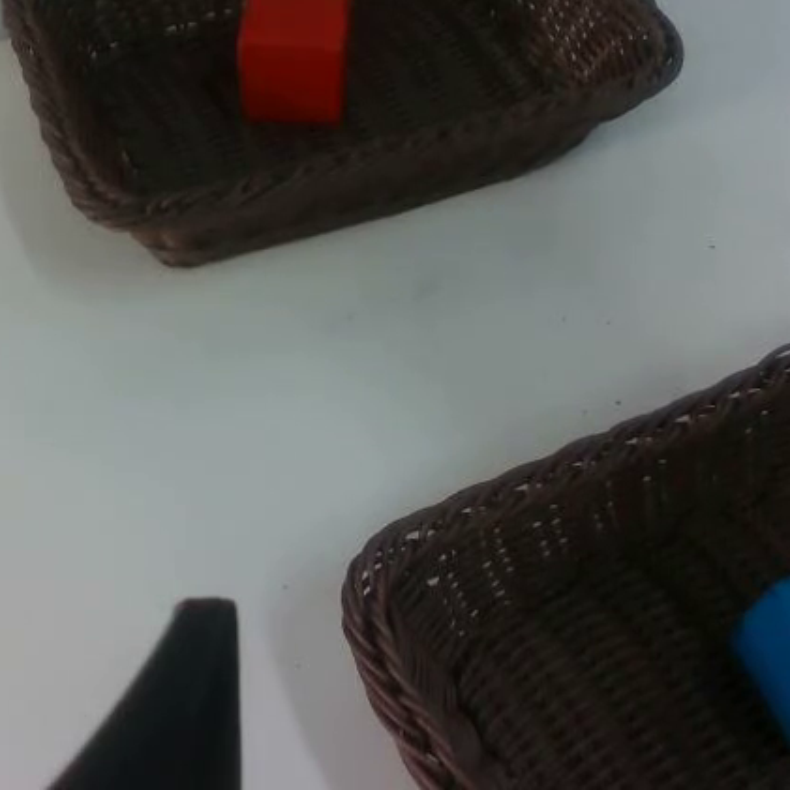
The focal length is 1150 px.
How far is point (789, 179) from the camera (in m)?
0.58
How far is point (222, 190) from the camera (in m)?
0.49
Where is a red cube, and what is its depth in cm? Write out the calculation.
Position in the image: (295, 19)
Edge pixels: (238, 47), (343, 53)
Span in the image = √((343 − 238)² + (53 − 47)²) = 105 px
Real span ≈ 5.0 cm
Depth = focal length × real span / span in the image = 1150 × 5.0 / 105 = 54.8 cm
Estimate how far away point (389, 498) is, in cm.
48.6
